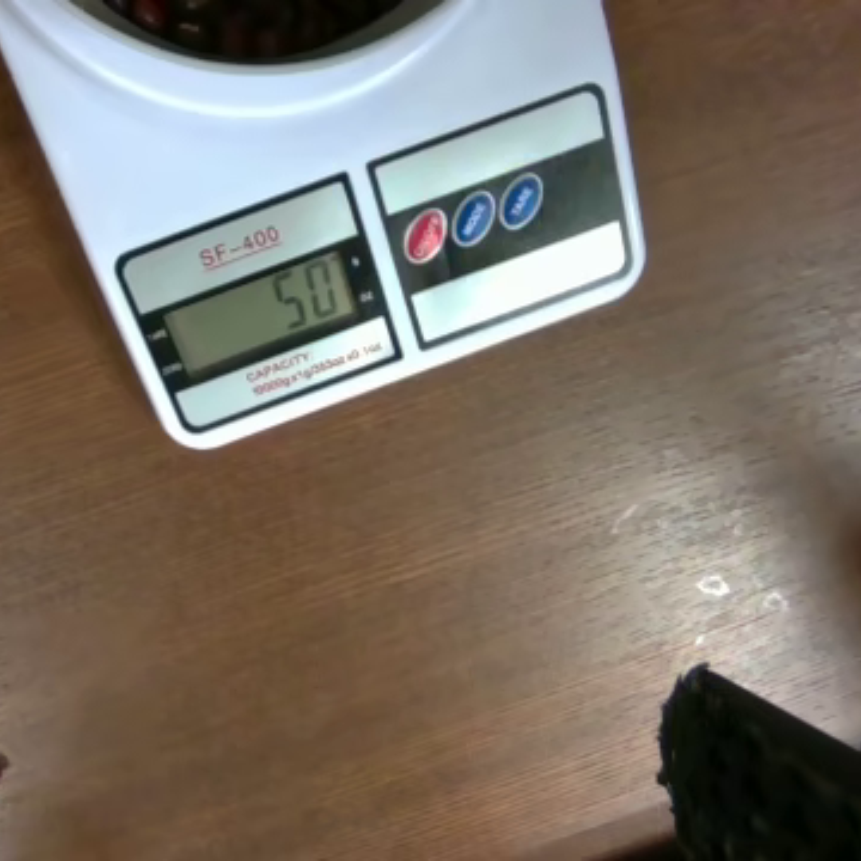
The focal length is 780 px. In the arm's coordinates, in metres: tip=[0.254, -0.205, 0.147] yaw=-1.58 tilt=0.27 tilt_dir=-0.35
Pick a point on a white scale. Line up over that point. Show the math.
White scale: pixel (352, 211)
Spot straight below the gripper: (267, 436)
Gap right in the picture: about 0.022 m
Gap up in the picture: about 0.069 m
Picture right, in the arm's axes = (cos(yaw), sin(yaw)) = (cos(-1.58), sin(-1.58)) = (-0.009, -1.000)
Picture up, in the arm's axes = (-sin(yaw), cos(yaw)) = (1.000, -0.009)
Move = gap right * picture right + gap up * picture up = 0.022 * (-0.009, -1.000) + 0.069 * (1.000, -0.009) = (0.069, -0.023) m
New position = tip + move = (0.254, -0.205) + (0.069, -0.023) = (0.323, -0.228) m
Distance to move = sqrt(0.069^2 + (-0.023)^2) = 0.073 m
Lined up before the move (within 0.02 m)? 0.073 >= 0.02, so no
